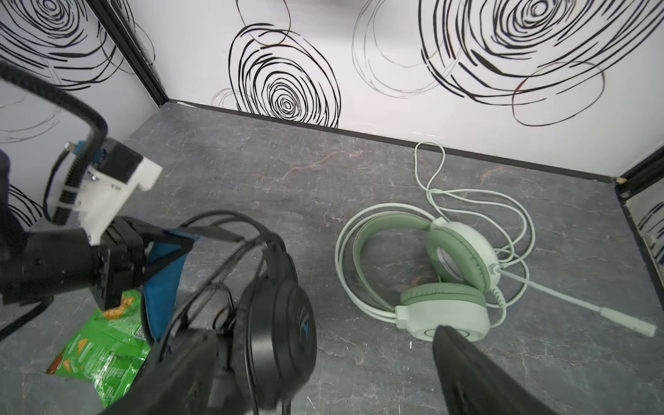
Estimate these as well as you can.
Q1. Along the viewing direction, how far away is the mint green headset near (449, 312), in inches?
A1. Somewhere near 10.3 inches.

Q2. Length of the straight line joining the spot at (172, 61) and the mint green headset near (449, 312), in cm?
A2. It's about 84.8 centimeters.

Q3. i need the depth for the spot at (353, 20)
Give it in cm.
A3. It's roughly 43.9 centimeters from the lens.

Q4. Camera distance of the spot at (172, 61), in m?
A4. That's 0.650 meters.

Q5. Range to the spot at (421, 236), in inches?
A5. It's 16.4 inches away.

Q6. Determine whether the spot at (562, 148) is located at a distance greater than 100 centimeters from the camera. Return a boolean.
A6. False

